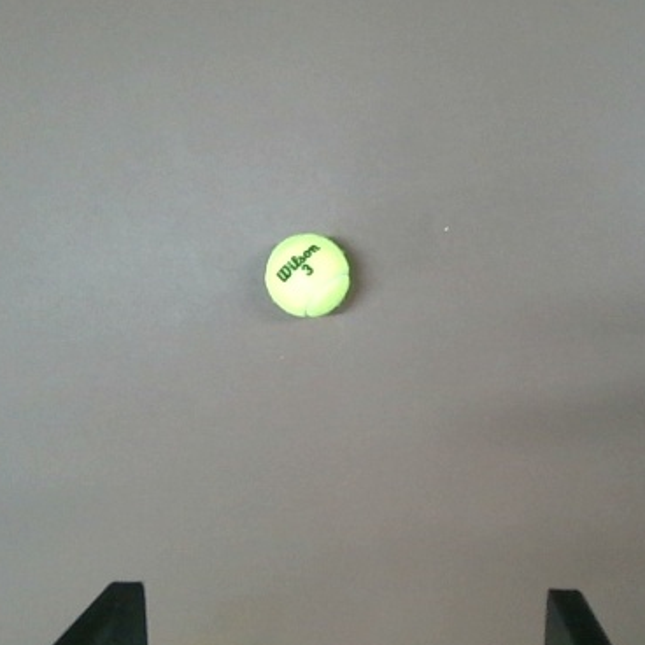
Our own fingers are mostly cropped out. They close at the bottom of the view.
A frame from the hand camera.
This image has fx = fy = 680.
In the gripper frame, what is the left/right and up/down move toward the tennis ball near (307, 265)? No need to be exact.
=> 55mm to the left, then 112mm up
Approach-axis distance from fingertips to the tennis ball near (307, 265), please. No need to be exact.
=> approximately 383mm
